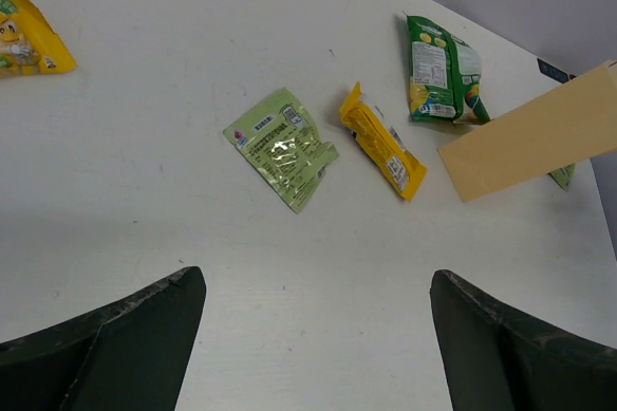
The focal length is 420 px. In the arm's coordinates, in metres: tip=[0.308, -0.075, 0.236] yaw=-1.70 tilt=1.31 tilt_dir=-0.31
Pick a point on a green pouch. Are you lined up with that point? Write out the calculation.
Green pouch: pixel (276, 136)
Where the gripper would land if lowered vertically: (172, 337)
Error right in the picture ≈ 0.069 m
Error up in the picture ≈ 0.197 m
Picture right, in the arm's axes = (cos(yaw), sin(yaw)) = (cos(-1.70), sin(-1.70)) = (-0.129, -0.992)
Picture up, in the arm's axes = (-sin(yaw), cos(yaw)) = (0.992, -0.129)
Move = error right × picture right + error up × picture up = 0.069 × (-0.129, -0.992) + 0.197 × (0.992, -0.129) = (0.187, -0.094) m
Target = tip + move = (0.308, -0.075) + (0.187, -0.094) = (0.495, -0.169) m
Distance to move = √(0.187² + (-0.094)²) = 0.209 m
Lined up (within 0.02 m)? 0.209 ≥ 0.02, so no
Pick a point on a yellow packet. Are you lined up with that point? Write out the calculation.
Yellow packet: pixel (378, 139)
Where the gripper would land if lowered vertically: (172, 337)
Error right in the picture ≈ 0.185 m
Error up in the picture ≈ 0.224 m
Picture right, in the arm's axes = (cos(yaw), sin(yaw)) = (cos(-1.70), sin(-1.70)) = (-0.129, -0.992)
Picture up, in the arm's axes = (-sin(yaw), cos(yaw)) = (0.992, -0.129)
Move = error right × picture right + error up × picture up = 0.185 × (-0.129, -0.992) + 0.224 × (0.992, -0.129) = (0.198, -0.212) m
Target = tip + move = (0.308, -0.075) + (0.198, -0.212) = (0.506, -0.287) m
Distance to move = √(0.198² + (-0.212)²) = 0.290 m
Lined up (within 0.02 m)? 0.290 ≥ 0.02, so no
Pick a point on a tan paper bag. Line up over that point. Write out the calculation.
Tan paper bag: pixel (611, 108)
Where the gripper would land if lowered vertically: (172, 337)
Error right in the picture ≈ 0.325 m
Error up in the picture ≈ 0.213 m
Picture right, in the arm's axes = (cos(yaw), sin(yaw)) = (cos(-1.70), sin(-1.70)) = (-0.129, -0.992)
Picture up, in the arm's axes = (-sin(yaw), cos(yaw)) = (0.992, -0.129)
Move = error right × picture right + error up × picture up = 0.325 × (-0.129, -0.992) + 0.213 × (0.992, -0.129) = (0.169, -0.350) m
Target = tip + move = (0.308, -0.075) + (0.169, -0.350) = (0.477, -0.425) m
Distance to move = √(0.169² + (-0.350)²) = 0.389 m
Already lined up (within 0.02 m)? 0.389 ≥ 0.02, so no
